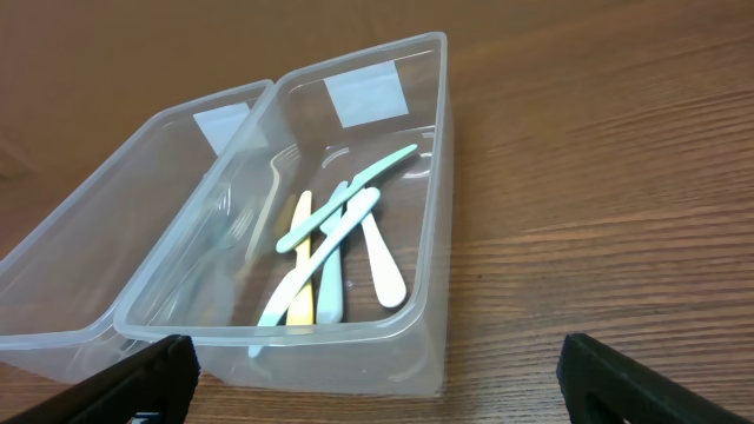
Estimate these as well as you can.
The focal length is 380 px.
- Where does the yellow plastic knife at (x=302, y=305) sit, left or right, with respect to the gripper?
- I'd say left.
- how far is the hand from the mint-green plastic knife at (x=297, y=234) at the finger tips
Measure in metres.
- That's about 0.272 m.
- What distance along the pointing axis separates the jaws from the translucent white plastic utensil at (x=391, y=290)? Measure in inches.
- Around 6.2 in forward.
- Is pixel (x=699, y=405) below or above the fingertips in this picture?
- Pixel (x=699, y=405) appears below the fingertips in the picture.
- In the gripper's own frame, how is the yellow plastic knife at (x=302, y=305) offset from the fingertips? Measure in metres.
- It's 0.056 m left, 0.119 m down and 0.167 m forward.
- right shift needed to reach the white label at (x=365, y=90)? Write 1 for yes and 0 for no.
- 0
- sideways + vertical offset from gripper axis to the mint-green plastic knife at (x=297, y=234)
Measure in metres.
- Shift 0.073 m left and 0.098 m down.
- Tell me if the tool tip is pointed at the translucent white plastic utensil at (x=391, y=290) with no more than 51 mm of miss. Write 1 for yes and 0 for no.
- 0
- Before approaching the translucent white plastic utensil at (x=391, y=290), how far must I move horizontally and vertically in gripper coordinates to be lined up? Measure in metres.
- Move 0.012 m right and 0.098 m down.
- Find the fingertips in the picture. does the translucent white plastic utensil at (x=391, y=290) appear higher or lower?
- The translucent white plastic utensil at (x=391, y=290) is higher in the picture.
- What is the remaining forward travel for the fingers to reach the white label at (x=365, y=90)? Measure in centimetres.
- The white label at (x=365, y=90) is 36.2 cm ahead.
